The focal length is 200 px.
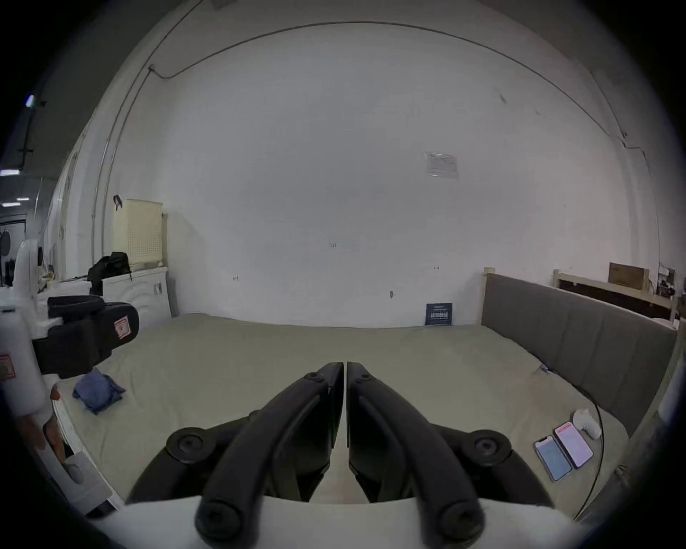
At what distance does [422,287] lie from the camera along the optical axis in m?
1.132

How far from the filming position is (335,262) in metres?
1.145

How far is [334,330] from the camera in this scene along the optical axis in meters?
1.062

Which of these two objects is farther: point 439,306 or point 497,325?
point 439,306

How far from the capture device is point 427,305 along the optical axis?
1.142 meters

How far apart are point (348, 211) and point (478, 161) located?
95.7cm

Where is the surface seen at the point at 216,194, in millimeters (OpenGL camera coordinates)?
(-853, 544, -1130)

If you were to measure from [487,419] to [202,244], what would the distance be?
1699 mm

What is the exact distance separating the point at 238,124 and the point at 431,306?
1.788 metres

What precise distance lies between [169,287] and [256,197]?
1.045 metres

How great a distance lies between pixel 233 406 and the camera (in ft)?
1.451

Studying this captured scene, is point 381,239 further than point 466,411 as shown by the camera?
Yes

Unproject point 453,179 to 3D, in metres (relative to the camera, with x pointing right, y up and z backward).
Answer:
(0.679, 0.584, -1.043)

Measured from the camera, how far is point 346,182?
3.565 feet

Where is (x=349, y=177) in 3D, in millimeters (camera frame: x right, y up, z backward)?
(38, 558, -1082)

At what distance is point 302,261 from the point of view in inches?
45.41

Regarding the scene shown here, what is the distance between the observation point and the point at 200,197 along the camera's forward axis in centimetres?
114.1

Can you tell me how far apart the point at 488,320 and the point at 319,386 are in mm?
1220

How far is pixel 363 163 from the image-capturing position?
1067 mm

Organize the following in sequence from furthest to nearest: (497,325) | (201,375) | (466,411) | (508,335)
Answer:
(497,325) → (508,335) → (201,375) → (466,411)

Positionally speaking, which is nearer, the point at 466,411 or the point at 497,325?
the point at 466,411

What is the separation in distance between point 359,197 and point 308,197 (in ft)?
0.950

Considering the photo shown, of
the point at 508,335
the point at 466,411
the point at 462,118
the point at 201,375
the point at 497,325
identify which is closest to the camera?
the point at 466,411
